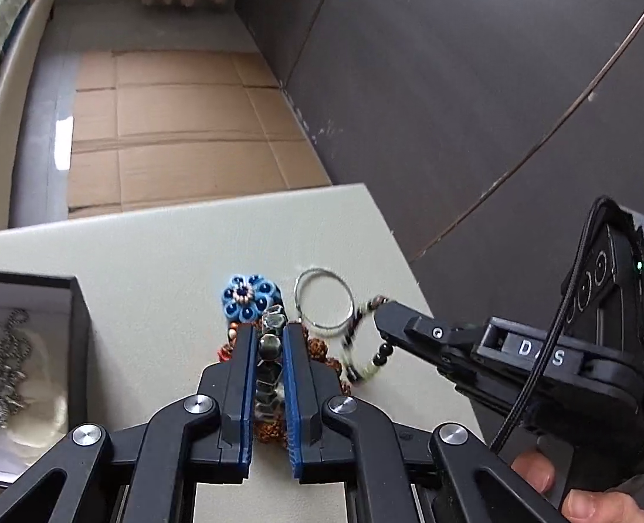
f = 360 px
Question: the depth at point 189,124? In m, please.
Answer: The estimated depth of point 189,124 from the camera is 0.902 m.

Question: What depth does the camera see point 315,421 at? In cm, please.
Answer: Relative to the camera, point 315,421 sits at a depth of 7.7 cm.

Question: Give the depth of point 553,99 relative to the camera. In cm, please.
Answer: In camera coordinates, point 553,99 has a depth of 45.3 cm.

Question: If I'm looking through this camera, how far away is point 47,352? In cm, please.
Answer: In camera coordinates, point 47,352 has a depth of 17.2 cm.

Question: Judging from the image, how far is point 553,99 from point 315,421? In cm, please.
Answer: Point 553,99 and point 315,421 are 61.0 cm apart.

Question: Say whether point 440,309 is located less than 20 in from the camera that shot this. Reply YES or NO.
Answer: NO

